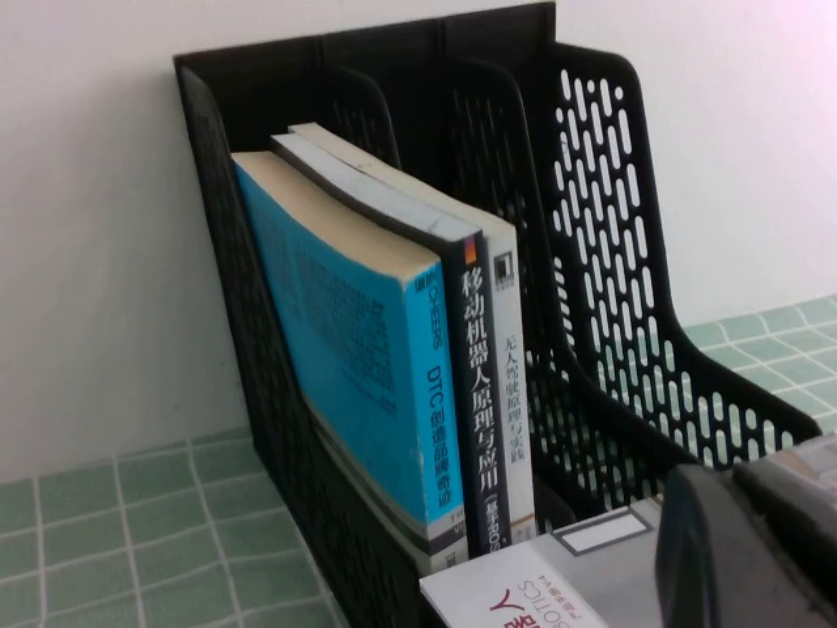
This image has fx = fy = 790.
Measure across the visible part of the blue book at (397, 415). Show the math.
True size ≈ 15.9 cm
Endpoints: (331, 197), (444, 567)
Size in the image = √((444 - 331)² + (567 - 197)²) = 387 px
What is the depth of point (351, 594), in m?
0.422
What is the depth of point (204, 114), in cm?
41.0
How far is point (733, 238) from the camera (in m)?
0.710
